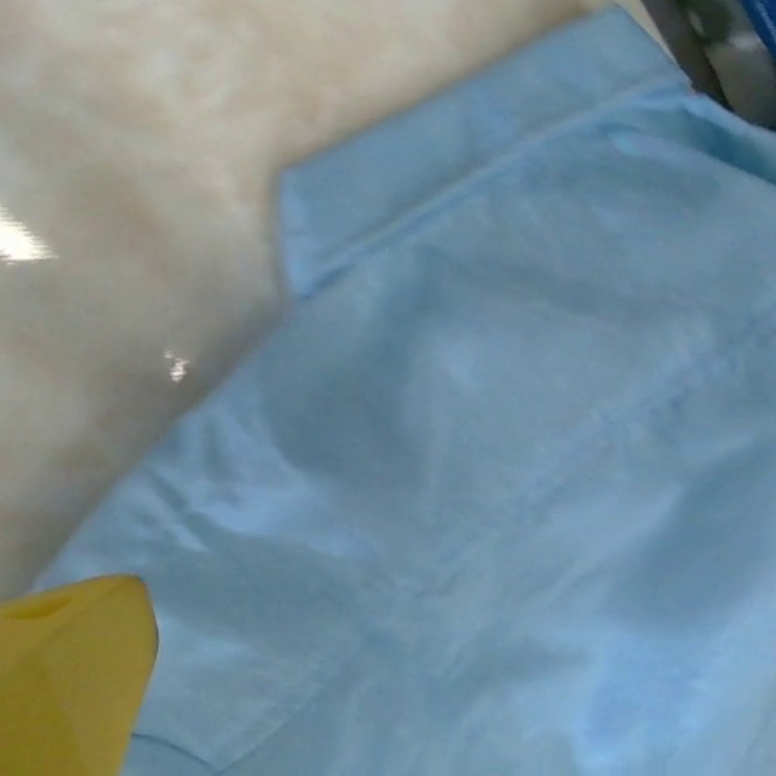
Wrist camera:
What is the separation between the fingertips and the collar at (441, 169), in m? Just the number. 0.17
